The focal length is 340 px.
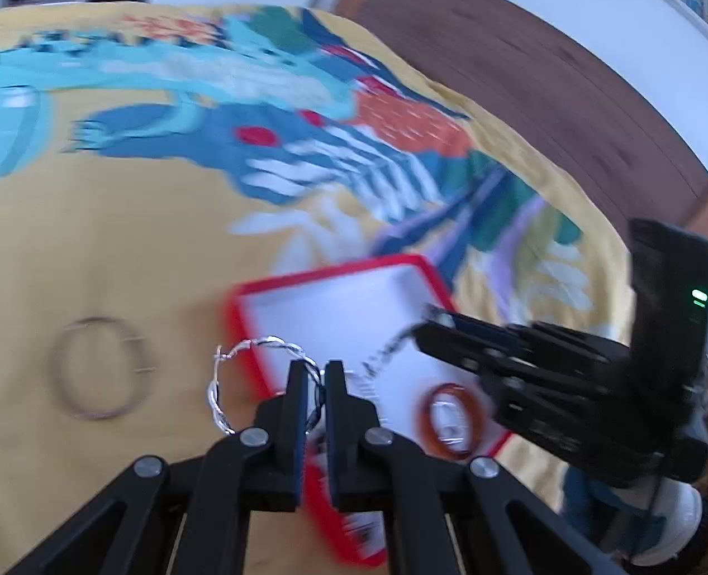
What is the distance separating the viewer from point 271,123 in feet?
1.450

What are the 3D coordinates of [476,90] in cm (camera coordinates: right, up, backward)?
(38.6, 58.9, -86.9)

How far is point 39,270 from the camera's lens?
6.74 inches

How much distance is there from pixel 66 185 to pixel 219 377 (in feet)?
0.745

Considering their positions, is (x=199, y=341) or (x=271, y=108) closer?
(x=199, y=341)

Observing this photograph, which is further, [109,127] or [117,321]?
[109,127]

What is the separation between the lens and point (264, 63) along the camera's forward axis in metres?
0.604

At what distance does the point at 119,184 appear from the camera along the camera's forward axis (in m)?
0.250

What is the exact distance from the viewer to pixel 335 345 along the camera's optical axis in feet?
0.904

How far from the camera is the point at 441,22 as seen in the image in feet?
2.828

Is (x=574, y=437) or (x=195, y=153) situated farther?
(x=195, y=153)

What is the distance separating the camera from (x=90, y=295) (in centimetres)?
18.9

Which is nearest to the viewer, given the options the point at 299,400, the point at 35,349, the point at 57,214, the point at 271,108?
the point at 299,400

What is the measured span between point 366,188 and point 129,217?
306 millimetres

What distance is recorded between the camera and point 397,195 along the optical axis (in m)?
0.474

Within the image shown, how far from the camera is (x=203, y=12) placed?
689mm

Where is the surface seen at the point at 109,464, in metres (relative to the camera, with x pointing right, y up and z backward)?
(-0.140, -0.107, -0.143)

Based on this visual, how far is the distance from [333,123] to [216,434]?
0.516 meters

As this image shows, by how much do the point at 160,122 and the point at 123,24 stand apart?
20.65 inches

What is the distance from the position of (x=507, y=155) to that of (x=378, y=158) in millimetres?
270

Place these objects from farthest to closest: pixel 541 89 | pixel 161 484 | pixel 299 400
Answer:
pixel 541 89 > pixel 299 400 > pixel 161 484

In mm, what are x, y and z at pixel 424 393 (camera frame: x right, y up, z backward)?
(66, -96, -297)

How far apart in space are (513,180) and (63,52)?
32.82 inches
